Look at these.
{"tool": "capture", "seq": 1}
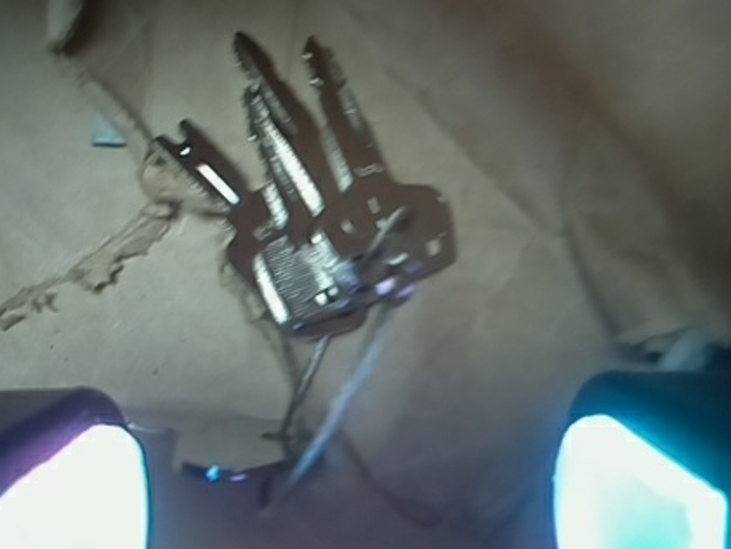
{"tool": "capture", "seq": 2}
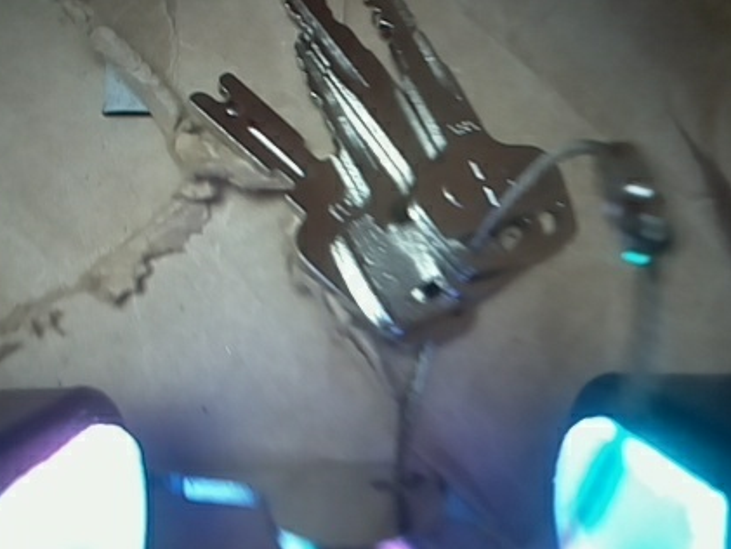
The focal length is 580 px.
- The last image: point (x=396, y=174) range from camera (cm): 9.1
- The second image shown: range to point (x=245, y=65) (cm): 9.1
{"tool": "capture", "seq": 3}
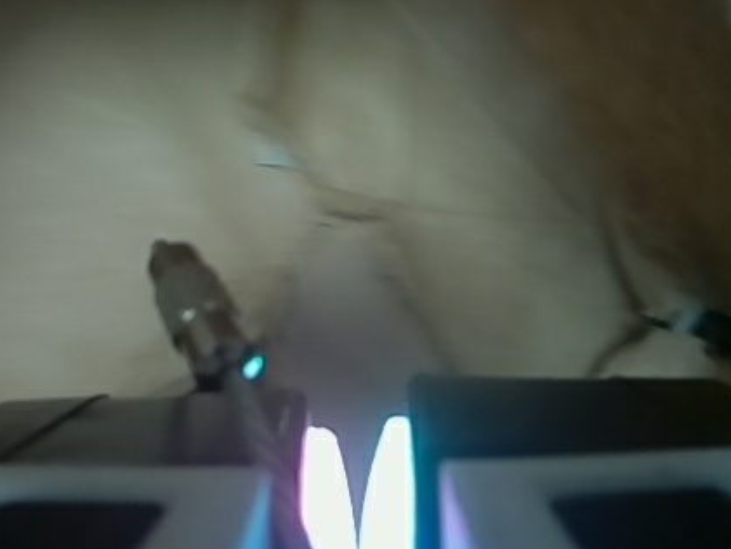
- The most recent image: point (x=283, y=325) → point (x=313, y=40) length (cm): 7.9
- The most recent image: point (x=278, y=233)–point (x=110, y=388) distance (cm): 5.9
